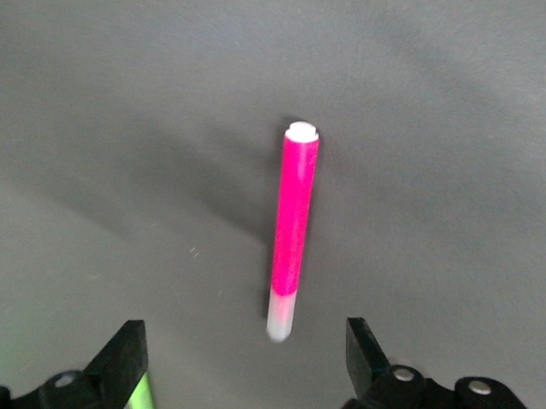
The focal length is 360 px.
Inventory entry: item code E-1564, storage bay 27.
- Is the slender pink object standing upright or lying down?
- Lying down
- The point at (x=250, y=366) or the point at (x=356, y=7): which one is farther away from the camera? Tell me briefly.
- The point at (x=250, y=366), by depth.
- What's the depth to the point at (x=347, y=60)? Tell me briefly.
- Close to 154mm.
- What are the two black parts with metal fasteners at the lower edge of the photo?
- Gripper fingers
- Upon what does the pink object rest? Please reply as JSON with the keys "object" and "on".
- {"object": "pink object", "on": "grey surface"}
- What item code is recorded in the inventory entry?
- The recorded item code is E-1564.
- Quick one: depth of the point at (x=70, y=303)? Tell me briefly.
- The point at (x=70, y=303) sits about 258mm away.
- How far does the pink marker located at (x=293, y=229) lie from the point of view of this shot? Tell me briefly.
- It's 187mm away.
